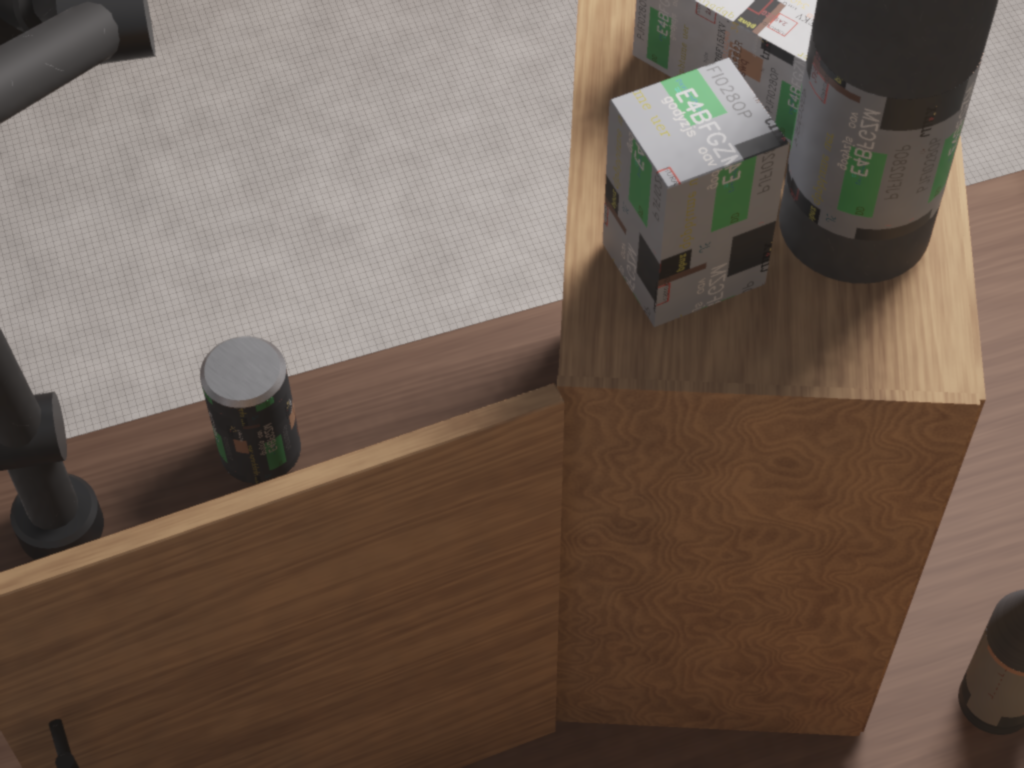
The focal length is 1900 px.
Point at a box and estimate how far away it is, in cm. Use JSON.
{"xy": [692, 190], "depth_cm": 97.4}
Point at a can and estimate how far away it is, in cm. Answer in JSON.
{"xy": [251, 409], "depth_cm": 144.2}
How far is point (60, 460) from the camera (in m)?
1.391
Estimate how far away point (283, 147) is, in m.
2.698
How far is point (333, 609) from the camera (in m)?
1.127
